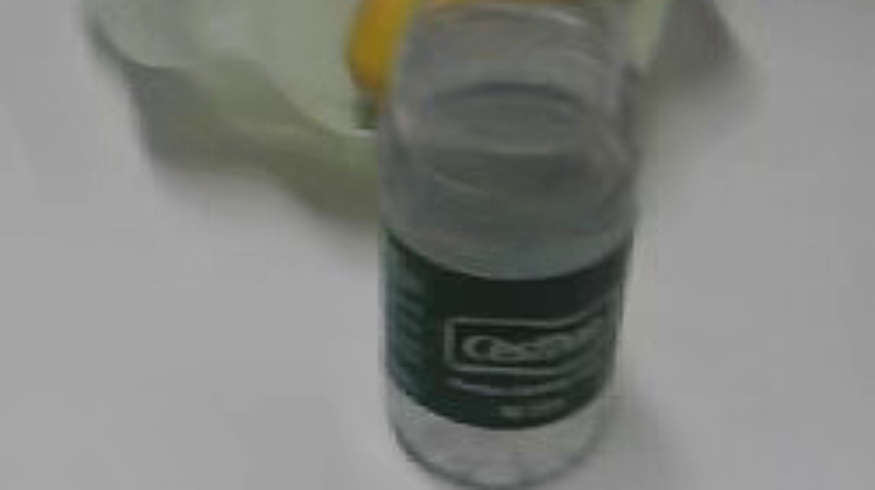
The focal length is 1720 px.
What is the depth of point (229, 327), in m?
0.485
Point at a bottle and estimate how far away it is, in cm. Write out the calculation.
Location: (505, 141)
Edge pixels: (379, 138), (635, 138)
Size in pixels = 635 - 379 = 256 px
True size ≈ 5.6 cm
Distance = focal length * true size / size in pixels = 1720 * 5.6 / 256 = 37.6 cm
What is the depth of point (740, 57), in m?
0.557
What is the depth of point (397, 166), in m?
0.383
